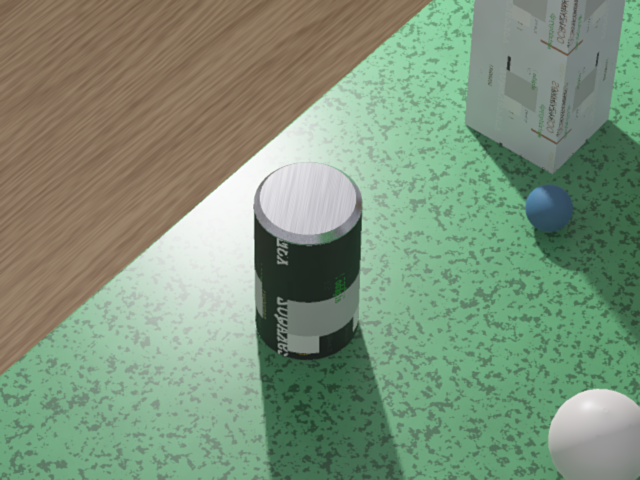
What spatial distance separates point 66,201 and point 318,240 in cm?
130.6

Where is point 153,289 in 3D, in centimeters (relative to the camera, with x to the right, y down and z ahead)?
(-10.8, 3.2, 161.2)

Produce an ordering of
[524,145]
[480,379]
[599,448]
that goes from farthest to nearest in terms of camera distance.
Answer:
1. [524,145]
2. [480,379]
3. [599,448]

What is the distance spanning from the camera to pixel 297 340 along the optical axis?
1.555 m

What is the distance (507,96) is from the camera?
5.441 feet

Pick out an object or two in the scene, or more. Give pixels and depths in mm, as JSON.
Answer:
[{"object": "ball", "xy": [596, 437], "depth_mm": 1469}]

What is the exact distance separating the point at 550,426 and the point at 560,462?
2.6 cm

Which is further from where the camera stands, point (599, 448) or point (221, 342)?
point (221, 342)

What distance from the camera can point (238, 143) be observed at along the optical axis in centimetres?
281.7

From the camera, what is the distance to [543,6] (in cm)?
157.7

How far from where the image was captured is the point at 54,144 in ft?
9.231

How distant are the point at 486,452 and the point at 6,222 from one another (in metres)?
1.295

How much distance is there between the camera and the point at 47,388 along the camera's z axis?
1.560 meters

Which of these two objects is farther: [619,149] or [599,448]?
[619,149]

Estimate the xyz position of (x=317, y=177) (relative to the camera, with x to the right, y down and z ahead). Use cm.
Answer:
(-0.2, -3.8, 151.3)

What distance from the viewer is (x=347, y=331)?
5.141 feet

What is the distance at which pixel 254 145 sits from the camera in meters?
2.816

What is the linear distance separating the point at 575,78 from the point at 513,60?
4.2cm
